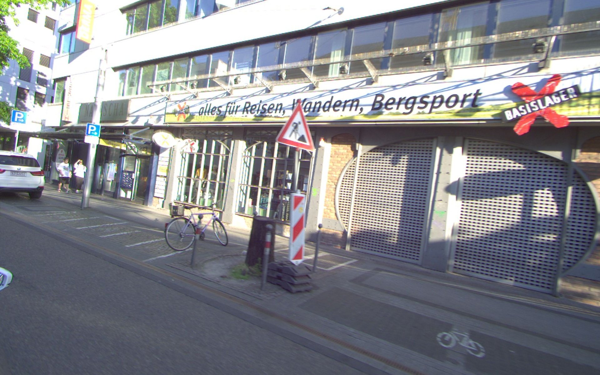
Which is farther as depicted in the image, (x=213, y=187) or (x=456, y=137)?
(x=213, y=187)

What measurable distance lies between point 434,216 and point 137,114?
1383 centimetres

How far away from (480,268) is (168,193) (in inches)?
493

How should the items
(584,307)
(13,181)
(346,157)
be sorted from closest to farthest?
(584,307)
(346,157)
(13,181)

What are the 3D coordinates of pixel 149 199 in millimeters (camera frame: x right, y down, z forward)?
(-7126, 156, 14457)

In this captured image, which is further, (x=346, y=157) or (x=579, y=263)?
(x=346, y=157)

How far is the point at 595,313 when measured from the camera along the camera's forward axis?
19.5 feet

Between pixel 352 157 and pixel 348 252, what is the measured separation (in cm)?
277

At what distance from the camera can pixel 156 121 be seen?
13.9 meters

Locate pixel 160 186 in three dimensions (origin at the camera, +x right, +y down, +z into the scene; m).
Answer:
(-6.57, -0.43, 14.34)

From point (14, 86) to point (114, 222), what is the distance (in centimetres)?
2856

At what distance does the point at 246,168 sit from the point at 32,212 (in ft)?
22.4

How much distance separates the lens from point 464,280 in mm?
7269

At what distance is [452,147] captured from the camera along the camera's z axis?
26.2ft

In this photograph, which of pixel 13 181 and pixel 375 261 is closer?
pixel 375 261

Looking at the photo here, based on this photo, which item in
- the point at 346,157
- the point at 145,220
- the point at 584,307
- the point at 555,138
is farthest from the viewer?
the point at 145,220

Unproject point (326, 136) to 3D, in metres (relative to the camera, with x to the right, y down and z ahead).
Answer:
(0.80, -1.85, 9.90)

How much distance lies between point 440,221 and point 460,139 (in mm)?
2092

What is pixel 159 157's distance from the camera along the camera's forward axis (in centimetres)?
1458

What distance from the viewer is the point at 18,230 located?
22.3 feet

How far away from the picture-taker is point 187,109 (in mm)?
12743

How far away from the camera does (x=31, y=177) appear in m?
11.7

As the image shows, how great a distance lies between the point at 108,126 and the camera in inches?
637
